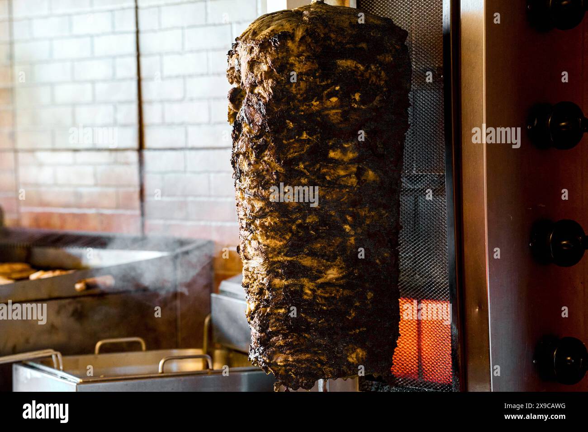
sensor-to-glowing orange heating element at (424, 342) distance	1.49 meters
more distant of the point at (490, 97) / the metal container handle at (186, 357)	the metal container handle at (186, 357)
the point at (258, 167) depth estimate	1.31 meters
